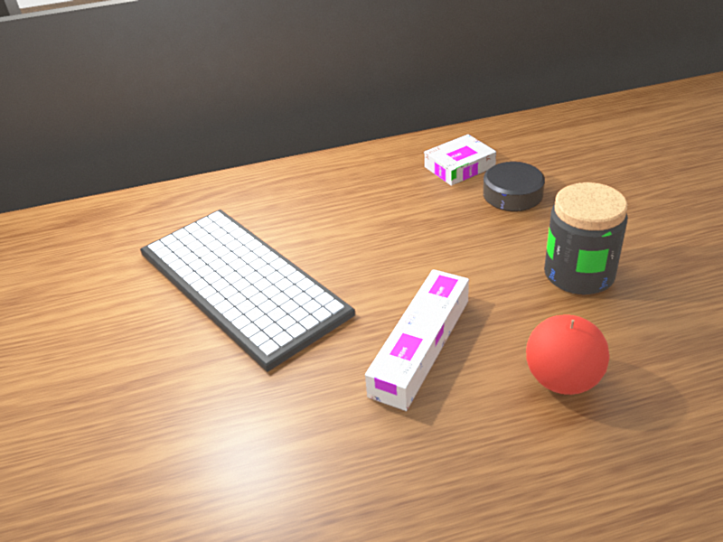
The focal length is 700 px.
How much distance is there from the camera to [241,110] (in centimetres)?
122.4

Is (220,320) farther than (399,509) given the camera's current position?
Yes

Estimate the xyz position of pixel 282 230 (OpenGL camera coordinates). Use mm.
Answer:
(-111, 57, -990)

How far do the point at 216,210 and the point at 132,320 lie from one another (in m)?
0.240

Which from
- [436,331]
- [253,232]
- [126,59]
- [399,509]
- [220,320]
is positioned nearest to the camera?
[399,509]

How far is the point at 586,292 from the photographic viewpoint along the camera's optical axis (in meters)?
0.836

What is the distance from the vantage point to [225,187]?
1.087 metres

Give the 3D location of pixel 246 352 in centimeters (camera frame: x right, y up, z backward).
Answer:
(-13.2, -9.4, -80.9)

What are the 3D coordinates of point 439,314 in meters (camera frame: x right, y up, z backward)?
(0.087, -0.049, -0.785)

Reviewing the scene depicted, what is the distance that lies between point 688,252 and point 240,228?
1.925ft

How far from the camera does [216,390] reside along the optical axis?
0.770 meters

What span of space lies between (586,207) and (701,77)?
2.122 feet

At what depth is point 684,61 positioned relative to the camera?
140.8cm

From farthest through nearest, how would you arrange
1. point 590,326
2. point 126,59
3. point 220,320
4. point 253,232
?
point 126,59
point 253,232
point 220,320
point 590,326

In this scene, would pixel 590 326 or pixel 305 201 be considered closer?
pixel 590 326

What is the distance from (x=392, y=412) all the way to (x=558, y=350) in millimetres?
179

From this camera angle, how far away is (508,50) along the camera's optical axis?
128.8 cm

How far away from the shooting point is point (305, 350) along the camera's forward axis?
0.807m

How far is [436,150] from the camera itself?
1.075 metres

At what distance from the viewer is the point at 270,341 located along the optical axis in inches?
31.43

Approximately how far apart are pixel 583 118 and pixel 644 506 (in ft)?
2.377

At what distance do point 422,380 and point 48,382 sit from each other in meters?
0.422
